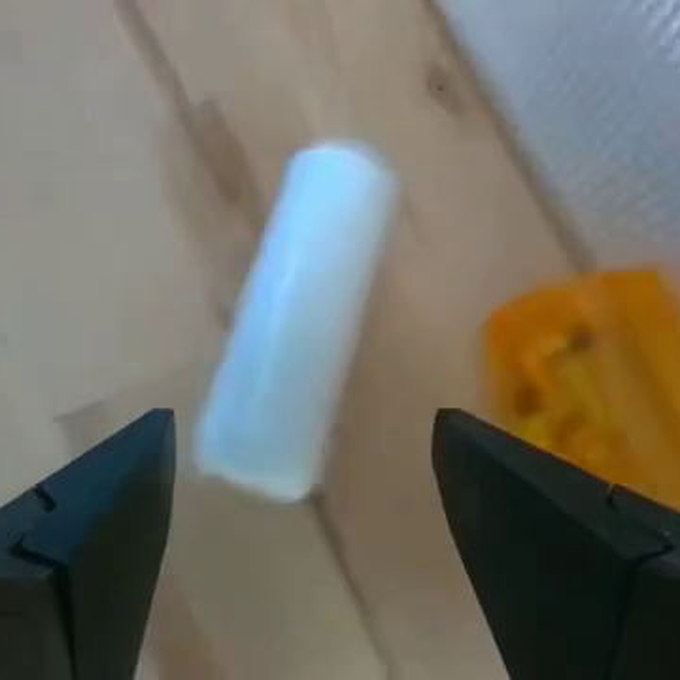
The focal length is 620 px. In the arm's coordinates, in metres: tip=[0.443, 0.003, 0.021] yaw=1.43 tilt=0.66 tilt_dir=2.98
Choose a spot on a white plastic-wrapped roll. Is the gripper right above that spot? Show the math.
White plastic-wrapped roll: pixel (284, 371)
Where the gripper would land: (311, 455)
Error right in the image ≈ -0.005 m
Error up in the image ≈ 0.016 m
Image right, in the arm's axes = (cos(yaw), sin(yaw)) = (cos(1.43), sin(1.43)) = (0.140, 0.990)
Image up, in the arm's axes = (-sin(yaw), cos(yaw)) = (-0.990, 0.140)
Move = error right × image right + error up × image up = -0.005 × (0.140, 0.990) + 0.016 × (-0.990, 0.140) = (-0.017, -0.003) m
Target = tip + move = (0.443, 0.003) + (-0.017, -0.003) = (0.426, 0.000) m
Distance to move = √((-0.017)² + (-0.003)²) = 0.017 m
Lined up (within 0.02 m)? 0.017 < 0.02, so yes
